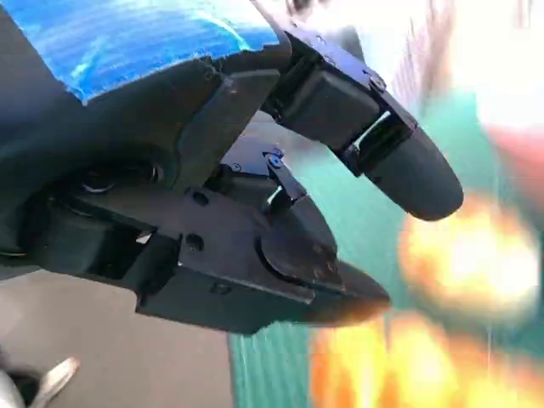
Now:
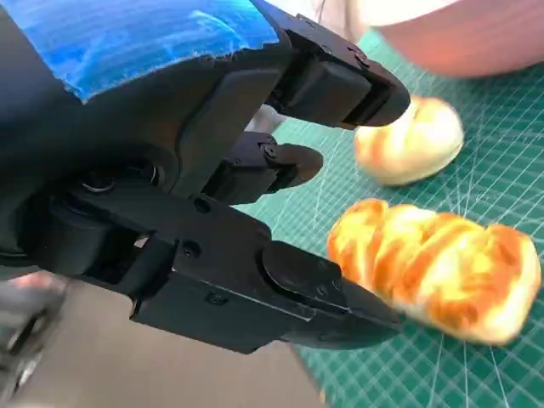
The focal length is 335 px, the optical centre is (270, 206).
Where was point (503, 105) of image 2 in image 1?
out of view
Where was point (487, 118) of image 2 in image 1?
out of view
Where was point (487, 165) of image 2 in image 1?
out of view
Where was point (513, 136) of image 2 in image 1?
out of view
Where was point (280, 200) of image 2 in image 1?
hidden
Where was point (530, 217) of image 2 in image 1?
out of view
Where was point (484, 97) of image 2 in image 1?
out of view
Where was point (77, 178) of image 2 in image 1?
on the gripper
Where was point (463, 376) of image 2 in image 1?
out of view
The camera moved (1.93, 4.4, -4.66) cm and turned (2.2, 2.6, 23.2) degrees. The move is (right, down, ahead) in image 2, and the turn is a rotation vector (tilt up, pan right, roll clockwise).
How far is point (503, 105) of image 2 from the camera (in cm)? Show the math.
Match in image 1: out of view, so can't triangulate
Estimated depth ~ 24.5 cm
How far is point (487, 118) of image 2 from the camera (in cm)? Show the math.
Match in image 1: out of view, so can't triangulate
Estimated depth ~ 24.8 cm
